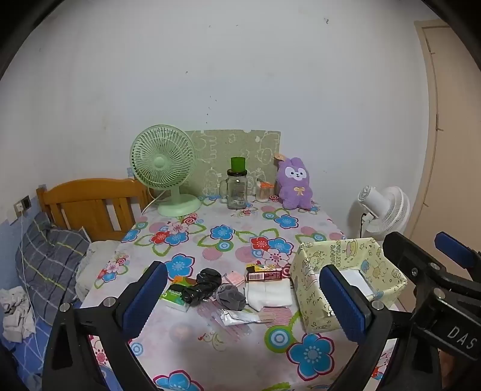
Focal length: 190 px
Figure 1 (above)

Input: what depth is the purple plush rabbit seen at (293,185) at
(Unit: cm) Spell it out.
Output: sixty-eight centimetres
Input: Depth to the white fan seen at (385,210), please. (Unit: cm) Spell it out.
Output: sixty-eight centimetres
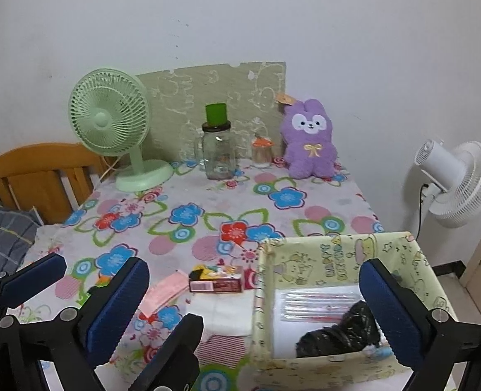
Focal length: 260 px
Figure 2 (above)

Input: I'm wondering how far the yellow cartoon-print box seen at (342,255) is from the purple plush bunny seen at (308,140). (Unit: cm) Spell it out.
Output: thirty-eight centimetres
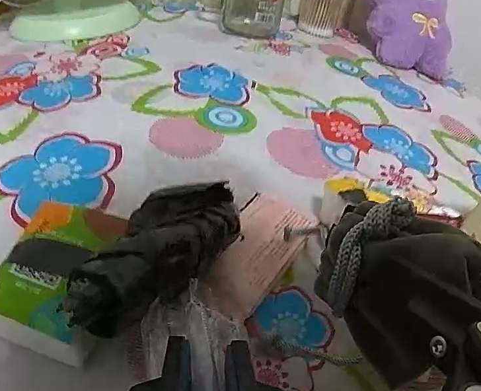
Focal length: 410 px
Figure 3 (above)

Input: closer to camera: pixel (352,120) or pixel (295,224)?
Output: pixel (295,224)
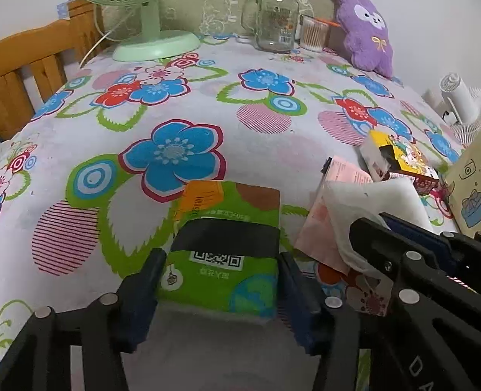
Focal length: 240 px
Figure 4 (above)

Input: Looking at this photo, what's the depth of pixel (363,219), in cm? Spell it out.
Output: eleven centimetres
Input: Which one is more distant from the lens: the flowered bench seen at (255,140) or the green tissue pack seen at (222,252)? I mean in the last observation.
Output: the flowered bench
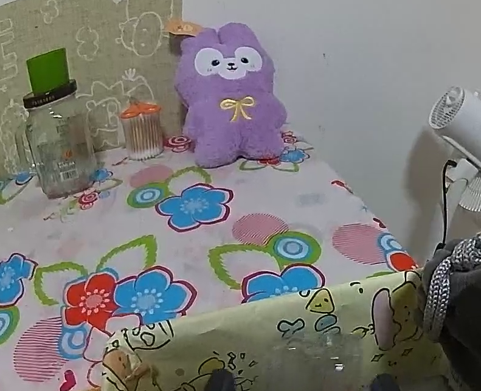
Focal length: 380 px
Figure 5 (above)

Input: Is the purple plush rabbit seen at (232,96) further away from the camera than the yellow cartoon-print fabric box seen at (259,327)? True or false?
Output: true
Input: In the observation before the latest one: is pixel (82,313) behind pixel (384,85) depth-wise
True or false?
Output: false
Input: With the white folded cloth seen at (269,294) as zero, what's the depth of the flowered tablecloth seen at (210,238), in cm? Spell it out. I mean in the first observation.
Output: twenty centimetres
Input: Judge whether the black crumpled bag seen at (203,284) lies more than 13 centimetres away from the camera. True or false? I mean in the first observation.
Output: true
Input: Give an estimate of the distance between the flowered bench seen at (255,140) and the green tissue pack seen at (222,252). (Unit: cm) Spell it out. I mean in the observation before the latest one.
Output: twelve centimetres
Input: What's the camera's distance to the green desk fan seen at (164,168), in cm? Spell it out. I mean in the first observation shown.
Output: fifty-one centimetres
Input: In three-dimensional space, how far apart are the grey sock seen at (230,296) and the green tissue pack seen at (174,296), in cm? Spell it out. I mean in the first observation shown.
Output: eleven centimetres
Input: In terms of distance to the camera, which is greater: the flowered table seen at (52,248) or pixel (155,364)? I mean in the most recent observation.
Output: the flowered table seen at (52,248)
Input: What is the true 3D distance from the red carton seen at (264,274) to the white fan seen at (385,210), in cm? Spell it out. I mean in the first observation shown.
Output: seventy-one centimetres
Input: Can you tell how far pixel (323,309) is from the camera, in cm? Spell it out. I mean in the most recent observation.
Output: fifteen centimetres
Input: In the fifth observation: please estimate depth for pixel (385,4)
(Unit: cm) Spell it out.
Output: fifty-seven centimetres
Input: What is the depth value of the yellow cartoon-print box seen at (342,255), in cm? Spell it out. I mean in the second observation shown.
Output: twenty-nine centimetres
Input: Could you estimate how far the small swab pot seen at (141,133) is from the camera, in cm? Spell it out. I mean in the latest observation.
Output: fifty-one centimetres
